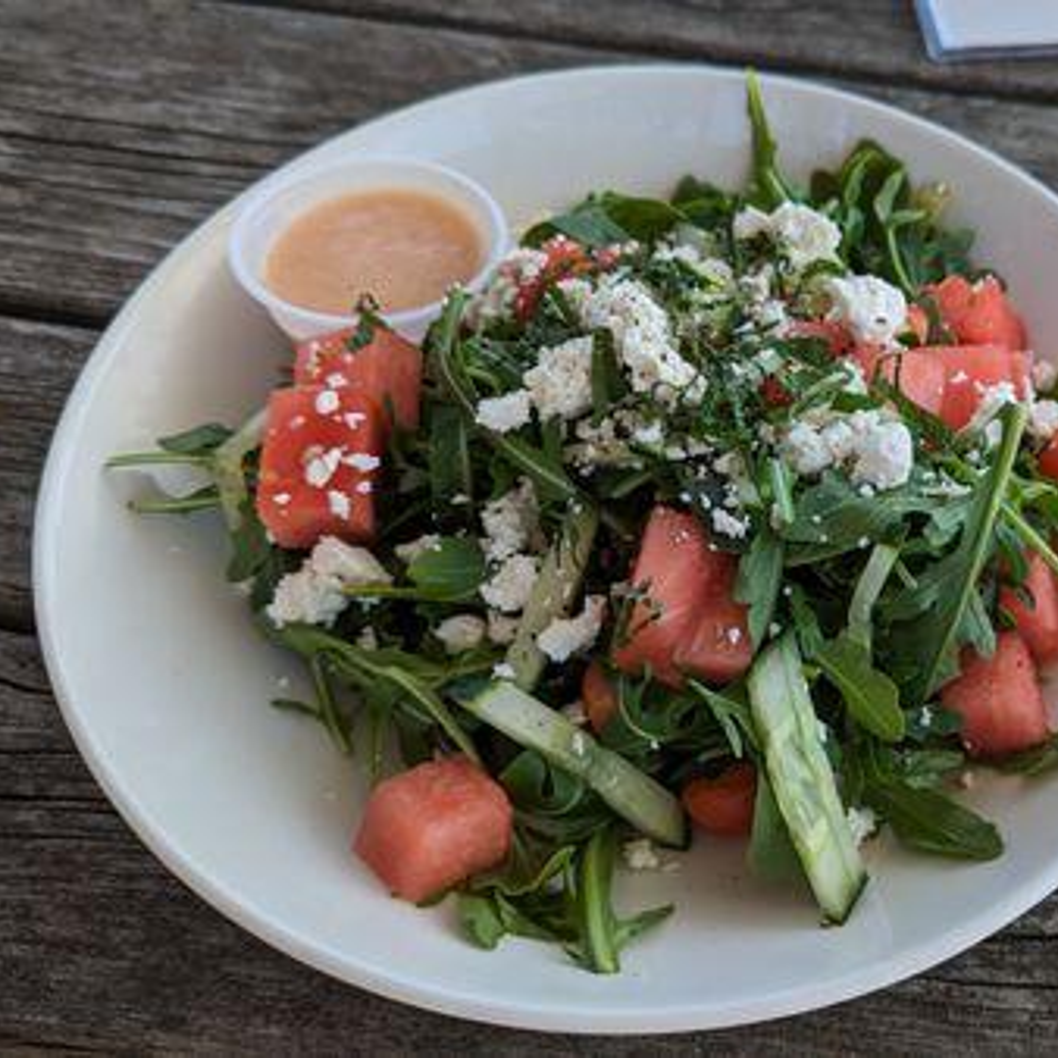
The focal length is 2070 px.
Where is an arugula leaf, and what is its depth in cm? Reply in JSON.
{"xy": [959, 580], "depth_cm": 47.9}
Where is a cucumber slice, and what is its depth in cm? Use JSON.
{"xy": [806, 780], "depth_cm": 46.2}
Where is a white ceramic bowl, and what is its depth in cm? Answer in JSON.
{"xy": [308, 799], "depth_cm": 47.9}
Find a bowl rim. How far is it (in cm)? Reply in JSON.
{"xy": [662, 1012], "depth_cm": 42.6}
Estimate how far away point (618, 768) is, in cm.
47.4
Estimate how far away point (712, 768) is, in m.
0.48
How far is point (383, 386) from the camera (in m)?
0.52
